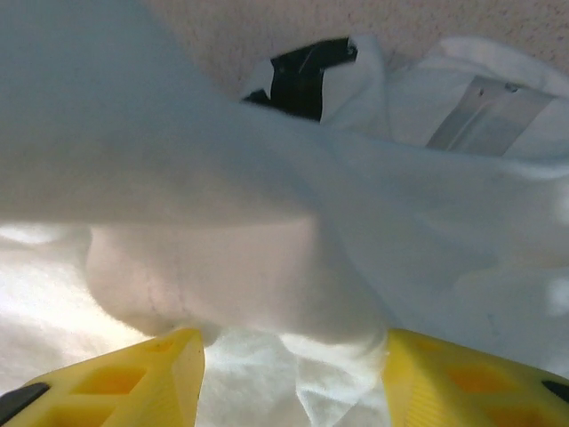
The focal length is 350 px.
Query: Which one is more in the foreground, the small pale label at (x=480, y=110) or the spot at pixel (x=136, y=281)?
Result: The spot at pixel (x=136, y=281).
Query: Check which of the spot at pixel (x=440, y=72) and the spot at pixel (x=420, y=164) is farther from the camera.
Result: The spot at pixel (x=440, y=72).
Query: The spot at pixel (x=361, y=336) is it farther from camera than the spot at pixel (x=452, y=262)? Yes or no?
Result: No.
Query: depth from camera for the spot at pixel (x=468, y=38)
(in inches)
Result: 9.7 in.
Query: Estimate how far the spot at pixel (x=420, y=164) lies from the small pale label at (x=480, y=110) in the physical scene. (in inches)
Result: 2.3 in.
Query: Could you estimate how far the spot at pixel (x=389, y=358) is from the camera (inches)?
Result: 3.4 in.
